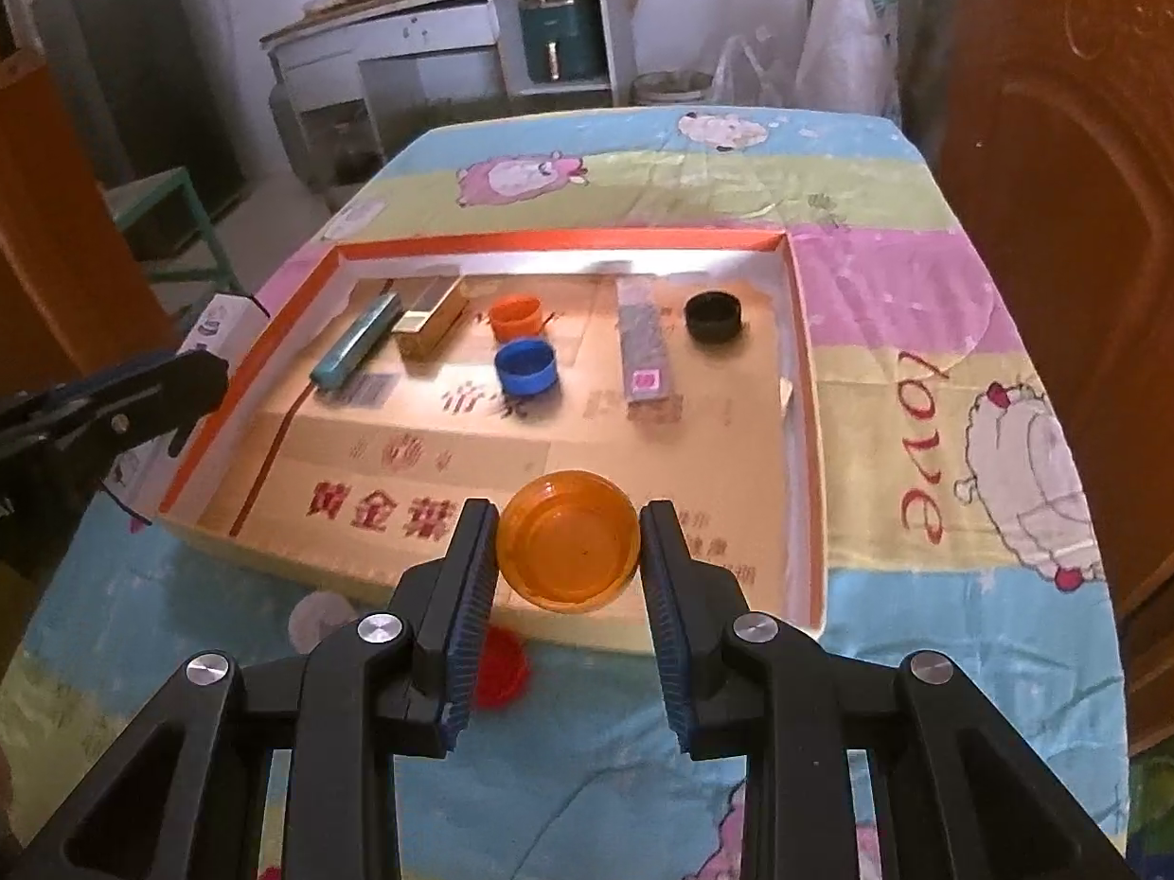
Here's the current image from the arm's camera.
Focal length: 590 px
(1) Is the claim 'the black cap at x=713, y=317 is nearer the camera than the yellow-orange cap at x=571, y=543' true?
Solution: no
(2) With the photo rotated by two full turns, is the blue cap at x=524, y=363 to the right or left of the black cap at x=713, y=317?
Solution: left
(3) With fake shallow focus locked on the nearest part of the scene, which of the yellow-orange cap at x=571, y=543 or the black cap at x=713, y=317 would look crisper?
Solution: the yellow-orange cap
